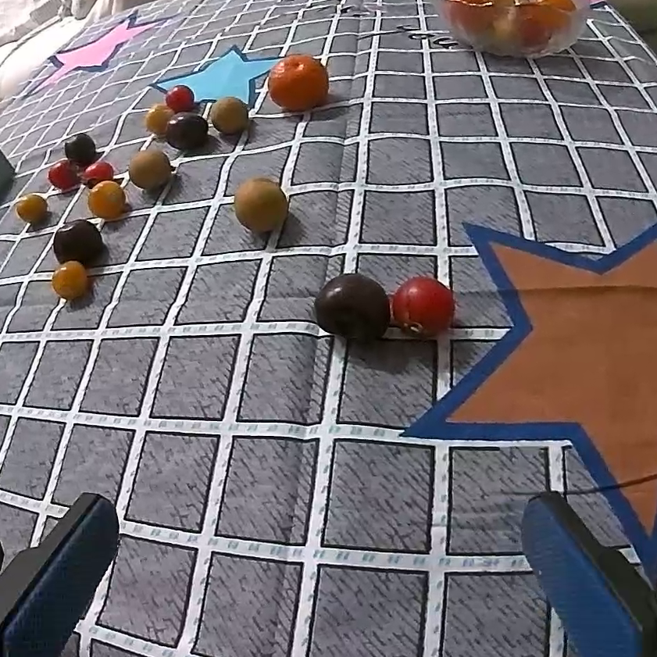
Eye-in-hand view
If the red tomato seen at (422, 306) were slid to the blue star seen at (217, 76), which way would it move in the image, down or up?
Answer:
up
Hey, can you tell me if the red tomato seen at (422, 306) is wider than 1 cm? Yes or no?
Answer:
yes
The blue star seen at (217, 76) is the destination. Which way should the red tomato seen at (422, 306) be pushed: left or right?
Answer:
left
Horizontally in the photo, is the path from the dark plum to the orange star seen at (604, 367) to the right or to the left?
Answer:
right
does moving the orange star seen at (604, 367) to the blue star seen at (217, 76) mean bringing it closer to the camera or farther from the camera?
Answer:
farther
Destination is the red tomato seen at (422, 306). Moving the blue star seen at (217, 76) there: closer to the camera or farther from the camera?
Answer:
closer
